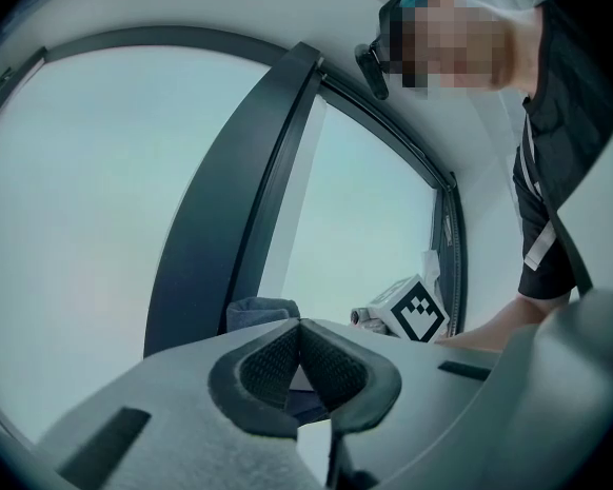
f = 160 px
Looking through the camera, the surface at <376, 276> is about 54.7 cm away.
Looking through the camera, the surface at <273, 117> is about 22.1 cm away.
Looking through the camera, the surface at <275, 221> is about 22.9 cm away.
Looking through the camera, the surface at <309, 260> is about 43.8 cm away.
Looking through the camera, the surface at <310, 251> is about 43.9 cm away.
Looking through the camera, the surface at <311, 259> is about 44.0 cm away.
